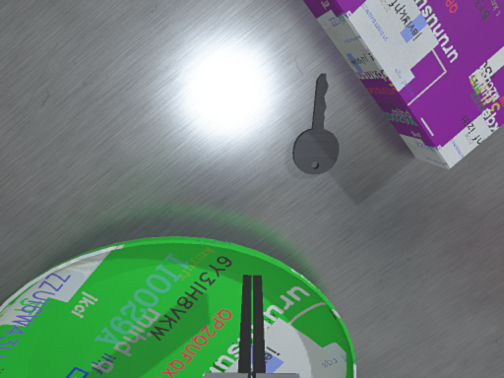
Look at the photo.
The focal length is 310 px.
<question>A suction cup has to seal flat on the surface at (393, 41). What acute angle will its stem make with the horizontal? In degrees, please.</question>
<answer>Approx. 90°</answer>
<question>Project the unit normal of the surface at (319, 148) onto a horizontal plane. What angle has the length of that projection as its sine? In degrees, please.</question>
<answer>Approx. 0°</answer>
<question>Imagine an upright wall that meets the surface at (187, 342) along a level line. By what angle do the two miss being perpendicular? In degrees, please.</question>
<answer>Approx. 0°</answer>
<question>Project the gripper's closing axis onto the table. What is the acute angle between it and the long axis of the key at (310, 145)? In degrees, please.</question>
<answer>Approx. 83°</answer>
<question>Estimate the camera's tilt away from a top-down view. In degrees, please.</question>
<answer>Approx. 20°</answer>
